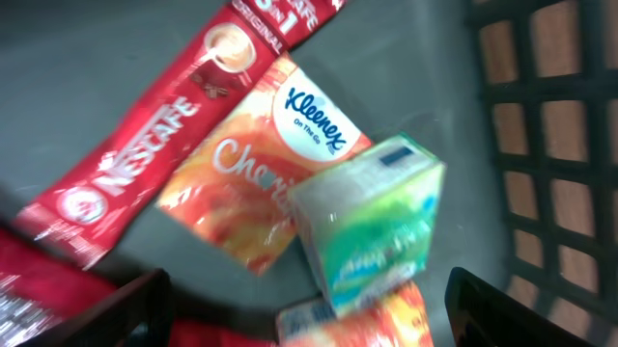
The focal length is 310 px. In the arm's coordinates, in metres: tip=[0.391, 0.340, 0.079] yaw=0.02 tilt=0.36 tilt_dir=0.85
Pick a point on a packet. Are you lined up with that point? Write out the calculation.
Packet: at (78, 216)
Where the gripper would land: (277, 219)
Gap right in the picture: about -0.082 m
Gap up in the picture: about 0.011 m
Picture right, in the arm's axes = (cos(yaw), sin(yaw)) = (cos(0.02), sin(0.02)) = (1.000, 0.020)
Picture up, in the arm's axes = (-sin(yaw), cos(yaw)) = (-0.020, 1.000)
Move = gap right * picture right + gap up * picture up = -0.082 * (1.000, 0.020) + 0.011 * (-0.020, 1.000) = (-0.082, 0.009) m
New position = tip + move = (0.391, 0.340) + (-0.082, 0.009) = (0.309, 0.349) m
Distance to move = sqrt((-0.082)^2 + 0.009^2) = 0.082 m
Lined up (within 0.02 m)? 0.082 >= 0.02, so no
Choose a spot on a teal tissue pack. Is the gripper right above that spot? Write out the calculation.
Teal tissue pack: at (365, 203)
Where the gripper would land: (277, 219)
Gap right in the picture: about 0.022 m
Gap up in the picture: about 0.022 m
Picture right, in the arm's axes = (cos(yaw), sin(yaw)) = (cos(0.02), sin(0.02)) = (1.000, 0.020)
Picture up, in the arm's axes = (-sin(yaw), cos(yaw)) = (-0.020, 1.000)
Move = gap right * picture right + gap up * picture up = 0.022 * (1.000, 0.020) + 0.022 * (-0.020, 1.000) = (0.022, 0.022) m
New position = tip + move = (0.391, 0.340) + (0.022, 0.022) = (0.413, 0.362) m
Distance to move = sqrt(0.022^2 + 0.022^2) = 0.031 m
Lined up (within 0.02 m)? 0.031 >= 0.02, so no
